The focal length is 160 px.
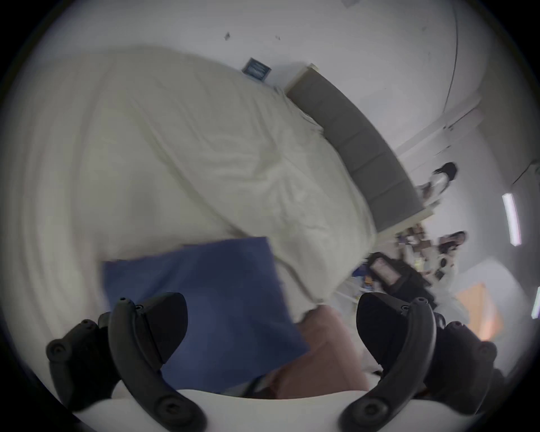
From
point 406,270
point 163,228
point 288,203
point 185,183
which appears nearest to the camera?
point 406,270

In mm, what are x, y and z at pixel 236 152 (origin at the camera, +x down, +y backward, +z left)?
(-153, -354, 81)

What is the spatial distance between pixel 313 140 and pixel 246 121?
377 mm

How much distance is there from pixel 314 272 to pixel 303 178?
28.3cm

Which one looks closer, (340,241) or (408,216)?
(340,241)

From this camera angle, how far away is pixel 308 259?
0.354 metres

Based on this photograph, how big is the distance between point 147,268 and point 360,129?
0.955 metres

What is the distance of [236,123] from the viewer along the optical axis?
406 mm

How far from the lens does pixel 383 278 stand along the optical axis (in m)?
0.166

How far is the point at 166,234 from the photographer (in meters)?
0.197

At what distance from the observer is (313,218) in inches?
17.09

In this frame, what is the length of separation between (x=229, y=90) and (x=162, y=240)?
0.615 metres

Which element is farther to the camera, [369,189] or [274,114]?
[369,189]

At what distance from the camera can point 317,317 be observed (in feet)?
1.054

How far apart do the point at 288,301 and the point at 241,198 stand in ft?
0.728

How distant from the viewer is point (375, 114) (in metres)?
1.600

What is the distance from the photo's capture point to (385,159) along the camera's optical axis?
2.003ft

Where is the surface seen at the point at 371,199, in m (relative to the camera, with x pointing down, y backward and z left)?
(-0.086, -0.688, -0.497)

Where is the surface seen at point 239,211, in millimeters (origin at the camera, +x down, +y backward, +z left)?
(-10, -296, 58)

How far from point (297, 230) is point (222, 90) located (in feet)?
1.844

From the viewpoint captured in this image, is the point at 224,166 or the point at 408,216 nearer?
the point at 224,166

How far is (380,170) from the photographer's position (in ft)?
2.091

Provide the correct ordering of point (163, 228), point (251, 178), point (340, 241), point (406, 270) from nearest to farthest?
point (406, 270) → point (163, 228) → point (251, 178) → point (340, 241)
